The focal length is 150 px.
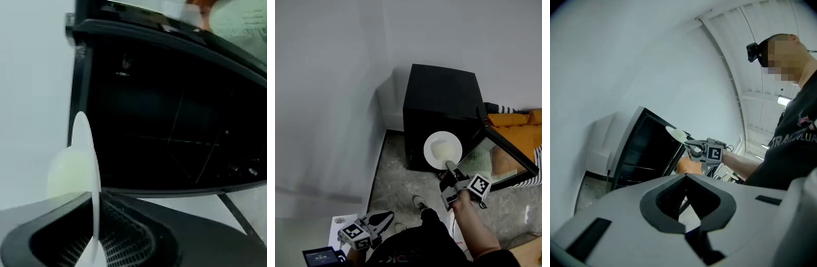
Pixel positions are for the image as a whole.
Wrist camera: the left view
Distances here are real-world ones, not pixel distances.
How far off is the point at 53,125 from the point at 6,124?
30.9cm

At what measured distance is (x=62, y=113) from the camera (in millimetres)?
723

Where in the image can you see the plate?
(86,188)

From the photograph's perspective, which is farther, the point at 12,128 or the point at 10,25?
the point at 12,128

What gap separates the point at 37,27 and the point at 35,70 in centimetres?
22.7

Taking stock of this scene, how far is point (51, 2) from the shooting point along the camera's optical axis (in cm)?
47.8

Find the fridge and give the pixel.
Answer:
(190,125)

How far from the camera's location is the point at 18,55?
0.532m

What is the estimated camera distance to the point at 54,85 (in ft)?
2.140

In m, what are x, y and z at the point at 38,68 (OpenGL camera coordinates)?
(-0.470, 0.337, -0.593)

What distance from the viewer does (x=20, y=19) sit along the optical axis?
0.461 metres

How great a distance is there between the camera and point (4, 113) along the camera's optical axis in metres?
0.626

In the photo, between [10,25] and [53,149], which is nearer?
[10,25]

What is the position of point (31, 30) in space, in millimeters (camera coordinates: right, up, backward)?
(-475, 519, -504)

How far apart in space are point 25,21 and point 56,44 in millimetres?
211

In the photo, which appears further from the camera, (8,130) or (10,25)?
(8,130)

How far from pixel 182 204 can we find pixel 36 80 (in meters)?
1.119

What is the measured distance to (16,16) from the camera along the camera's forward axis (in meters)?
0.448

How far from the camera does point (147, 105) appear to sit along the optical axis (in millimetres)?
570
